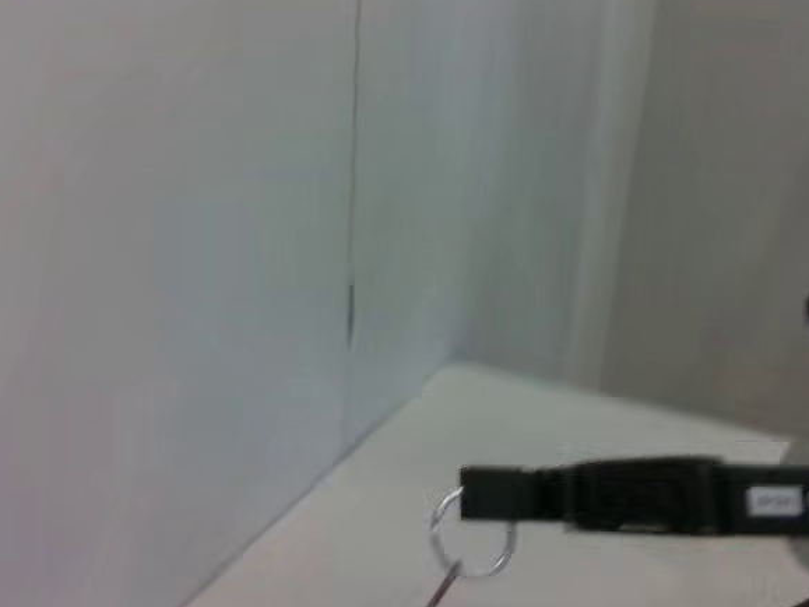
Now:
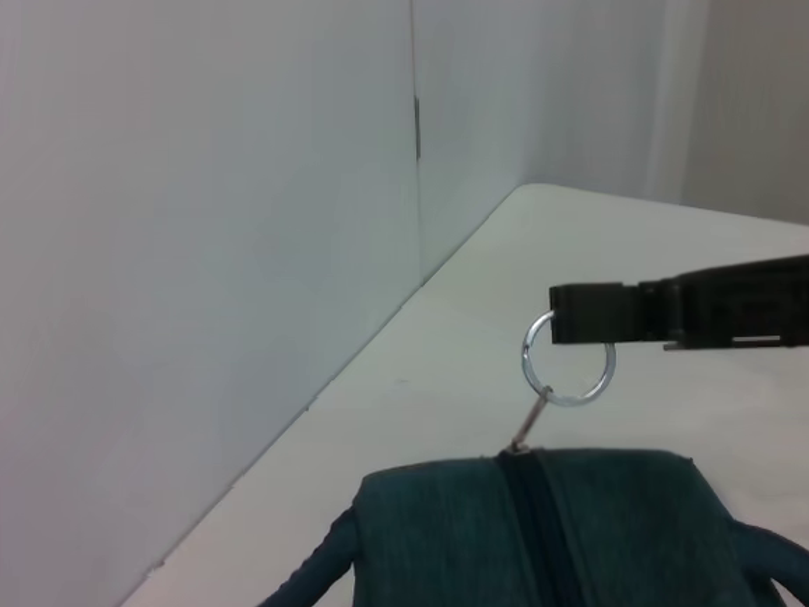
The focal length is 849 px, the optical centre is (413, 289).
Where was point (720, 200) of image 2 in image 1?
[632, 392]
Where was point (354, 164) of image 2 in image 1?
[290, 336]
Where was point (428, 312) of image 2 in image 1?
[348, 482]
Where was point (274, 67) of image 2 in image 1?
[226, 248]
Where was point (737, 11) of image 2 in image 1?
[645, 222]
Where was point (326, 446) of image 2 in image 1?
out of view
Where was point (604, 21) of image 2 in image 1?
[525, 224]
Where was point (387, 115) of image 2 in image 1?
[324, 294]
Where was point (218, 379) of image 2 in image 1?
[139, 537]
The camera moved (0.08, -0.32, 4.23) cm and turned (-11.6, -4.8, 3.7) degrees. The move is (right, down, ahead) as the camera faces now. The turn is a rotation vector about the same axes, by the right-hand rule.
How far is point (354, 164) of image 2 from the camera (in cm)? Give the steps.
In image 1: (290, 336)
Lens distortion: small
Without the rotation = (290, 336) rotated by (11.6, 4.8, -3.7) degrees = (359, 169)
Disparity in x = 359 - 354 = 5 px, too small to triangulate
Depth ~ 51.3 cm
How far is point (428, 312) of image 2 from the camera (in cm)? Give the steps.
In image 1: (348, 482)
Lens distortion: small
Without the rotation = (348, 482) rotated by (11.6, 4.8, -3.7) degrees = (427, 308)
Disparity in y = 308 - 312 = -4 px, too small to triangulate
Depth ~ 62.1 cm
